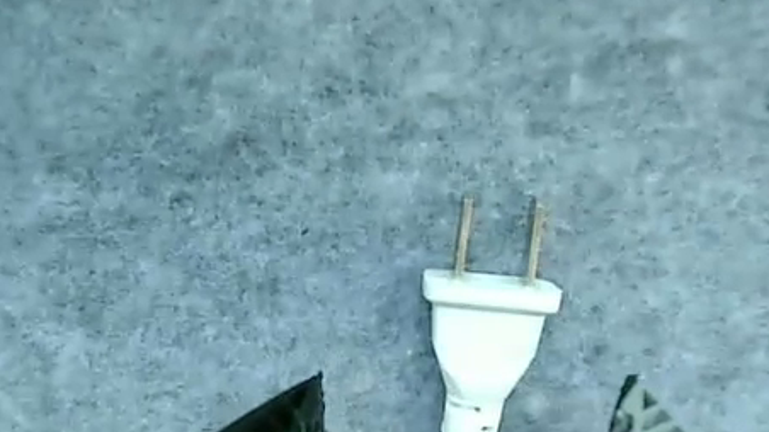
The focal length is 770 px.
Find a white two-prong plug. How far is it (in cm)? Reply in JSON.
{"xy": [489, 317], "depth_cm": 13.4}
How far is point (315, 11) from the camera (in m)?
0.13
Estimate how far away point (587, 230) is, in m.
0.14
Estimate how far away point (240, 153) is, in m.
0.14
